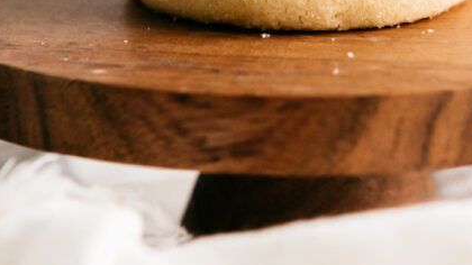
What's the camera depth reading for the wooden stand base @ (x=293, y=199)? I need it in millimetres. 367 millimeters.
